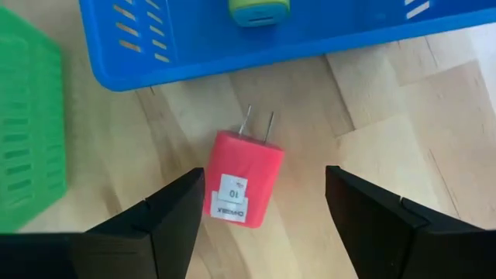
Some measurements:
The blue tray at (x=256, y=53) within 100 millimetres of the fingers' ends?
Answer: Yes
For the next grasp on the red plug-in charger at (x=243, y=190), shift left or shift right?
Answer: Left, no doubt.
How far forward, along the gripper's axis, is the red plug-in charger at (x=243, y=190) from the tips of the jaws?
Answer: Approx. 0.2 inches.
